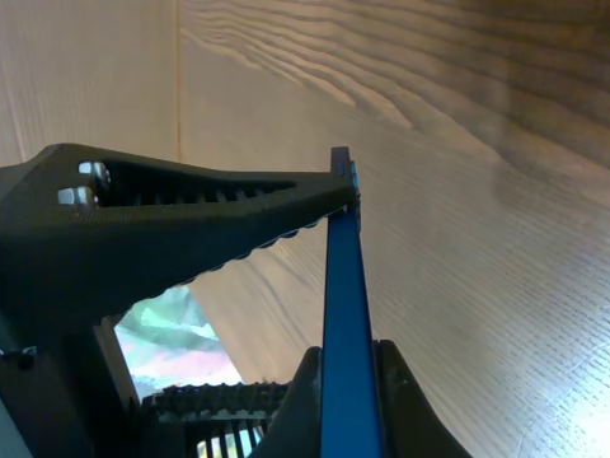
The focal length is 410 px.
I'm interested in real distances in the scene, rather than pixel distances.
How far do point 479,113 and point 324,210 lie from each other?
0.156m

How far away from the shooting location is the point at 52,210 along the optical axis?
0.257 feet

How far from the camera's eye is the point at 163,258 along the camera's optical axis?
3.05 inches

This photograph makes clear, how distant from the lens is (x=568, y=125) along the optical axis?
7.01 inches

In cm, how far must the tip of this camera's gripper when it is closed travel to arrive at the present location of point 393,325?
22.5

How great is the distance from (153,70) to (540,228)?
2.023 ft

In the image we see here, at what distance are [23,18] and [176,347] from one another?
64.9cm

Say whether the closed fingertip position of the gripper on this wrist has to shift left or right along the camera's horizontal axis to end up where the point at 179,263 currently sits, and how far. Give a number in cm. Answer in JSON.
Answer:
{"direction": "left", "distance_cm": 3.1}

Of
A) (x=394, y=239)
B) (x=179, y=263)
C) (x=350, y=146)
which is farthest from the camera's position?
(x=350, y=146)

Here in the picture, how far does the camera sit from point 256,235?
91 mm

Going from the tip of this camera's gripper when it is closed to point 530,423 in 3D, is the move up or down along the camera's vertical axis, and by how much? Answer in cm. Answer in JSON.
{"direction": "down", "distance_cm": 7.4}

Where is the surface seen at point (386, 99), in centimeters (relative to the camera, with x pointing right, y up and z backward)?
(5.6, 8.8, -27.6)

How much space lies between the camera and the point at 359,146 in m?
0.310

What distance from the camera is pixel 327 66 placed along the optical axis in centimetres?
32.9

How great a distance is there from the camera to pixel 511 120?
0.201 meters

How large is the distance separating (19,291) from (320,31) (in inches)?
12.49

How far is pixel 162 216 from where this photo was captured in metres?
0.079

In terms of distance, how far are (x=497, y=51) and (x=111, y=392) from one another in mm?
222

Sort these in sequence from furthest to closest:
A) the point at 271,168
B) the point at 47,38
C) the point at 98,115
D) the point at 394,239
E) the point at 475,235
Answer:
the point at 98,115 > the point at 47,38 > the point at 271,168 > the point at 394,239 > the point at 475,235

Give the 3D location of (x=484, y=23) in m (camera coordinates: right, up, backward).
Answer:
(0.094, 0.107, -0.206)

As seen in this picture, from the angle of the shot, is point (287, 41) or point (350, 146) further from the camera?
point (287, 41)

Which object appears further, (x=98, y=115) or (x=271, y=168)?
(x=98, y=115)

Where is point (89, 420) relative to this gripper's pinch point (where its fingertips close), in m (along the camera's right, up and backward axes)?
(-0.069, -0.020, -0.027)

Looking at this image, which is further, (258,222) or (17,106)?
(17,106)

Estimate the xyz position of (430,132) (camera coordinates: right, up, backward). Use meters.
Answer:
(0.078, 0.059, -0.249)

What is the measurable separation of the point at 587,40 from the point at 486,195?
8.6cm

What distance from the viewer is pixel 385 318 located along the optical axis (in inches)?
12.37
